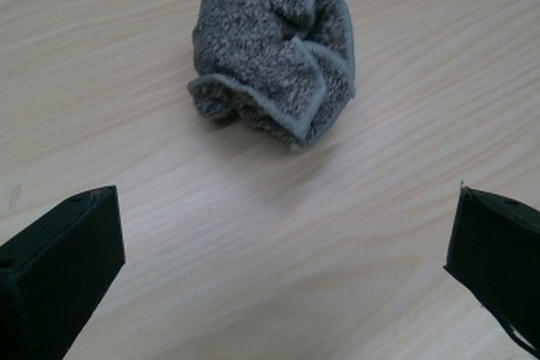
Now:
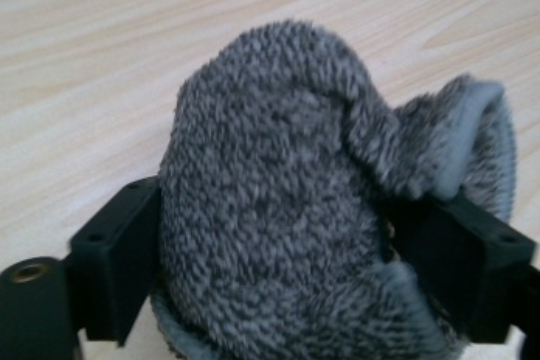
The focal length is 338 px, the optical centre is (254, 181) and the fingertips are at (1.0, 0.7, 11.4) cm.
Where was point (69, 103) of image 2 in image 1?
[136, 42]
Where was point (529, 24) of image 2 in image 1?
out of view
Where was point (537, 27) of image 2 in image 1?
out of view
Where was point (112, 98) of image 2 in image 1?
[160, 39]
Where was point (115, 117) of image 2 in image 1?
[163, 47]
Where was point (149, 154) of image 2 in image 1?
[183, 63]
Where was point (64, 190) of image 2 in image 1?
[135, 80]
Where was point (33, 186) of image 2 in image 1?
[118, 79]
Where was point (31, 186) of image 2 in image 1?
[117, 79]
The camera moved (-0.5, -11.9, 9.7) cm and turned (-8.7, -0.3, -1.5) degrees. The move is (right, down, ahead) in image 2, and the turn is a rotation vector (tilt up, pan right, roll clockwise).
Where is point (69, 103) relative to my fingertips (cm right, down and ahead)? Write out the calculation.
Same point in image 1: (136, 42)
Lens distortion: small
Corrected for the turn = (136, 42) rotated by (8.7, 0.3, 1.5) degrees = (133, -26)
Shift in y = -26 − 103 = -129 px
Pixels from centre = -26 − 181 = -207 px
Depth = (focal length × move down − pixels from centre × move ahead) ÷ shift = (338 × (-11.9) − (-207) × 9.7) ÷ (-129) = (-4022.2 − (-2007.9)) ÷ (-129) = -2014.3 ÷ (-129) = 15.6 cm
Right of the camera = (x − centre x) × depth ÷ focal length = (69 − 254) × 15.6 ÷ 338 = -8.5 cm
Down from the camera = (y − centre y) × depth ÷ focal length = (103 − 181) × 15.6 ÷ 338 = -3.6 cm
Offset = (right, down, depth) − fingertips = (-8.5, -3.6, 15.6) − (1.0, 0.7, 11.4) = (-9.5, -4.3, 4.2) cm
Between the fingers? no
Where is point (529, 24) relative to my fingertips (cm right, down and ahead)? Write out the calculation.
Same point in image 1: out of view, so can't triangulate
Depth ≈ 16.5 cm
Right of the camera ≈ 13.6 cm
Down from the camera ≈ -7.8 cm
Offset = (right, down, depth) − fingertips = (13.6, -7.8, 16.5) − (1.0, 0.7, 11.4) = (12.6, -8.5, 5.1) cm
Between the fingers? no
